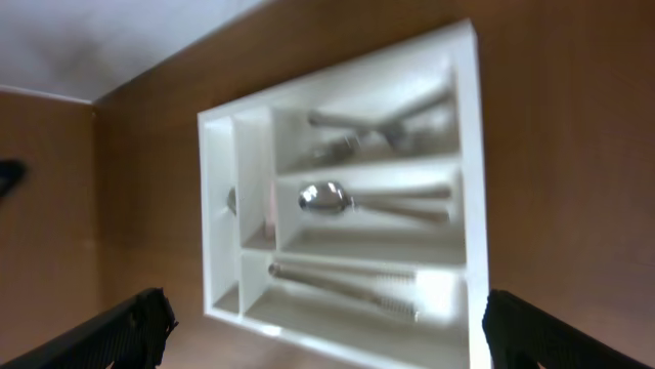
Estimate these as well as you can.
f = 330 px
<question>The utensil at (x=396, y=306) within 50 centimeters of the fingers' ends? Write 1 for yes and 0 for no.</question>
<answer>1</answer>
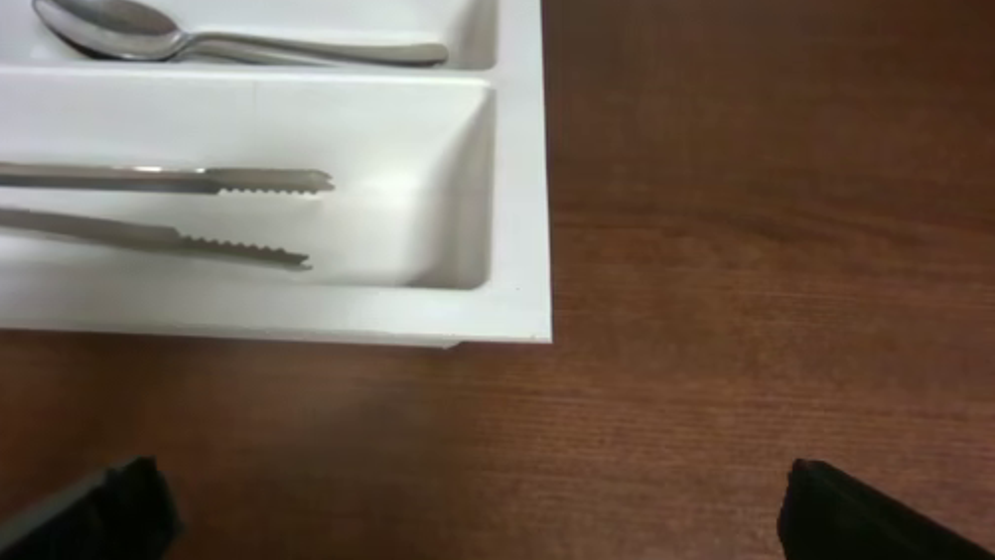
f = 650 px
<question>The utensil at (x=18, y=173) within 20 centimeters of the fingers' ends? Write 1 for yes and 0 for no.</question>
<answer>0</answer>
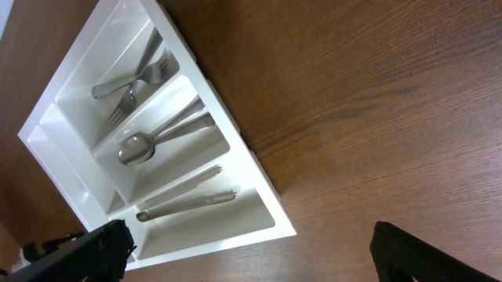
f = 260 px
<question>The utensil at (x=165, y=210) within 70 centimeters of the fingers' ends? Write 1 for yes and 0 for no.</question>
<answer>1</answer>
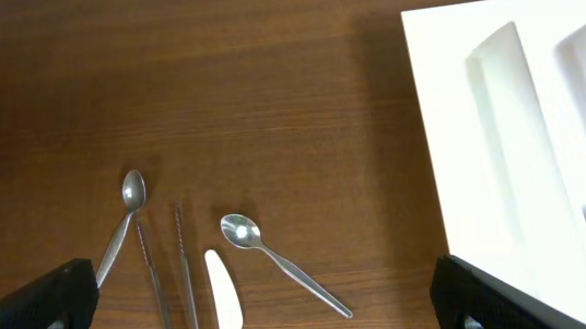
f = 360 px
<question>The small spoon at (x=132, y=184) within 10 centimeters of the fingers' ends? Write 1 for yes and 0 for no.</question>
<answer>0</answer>
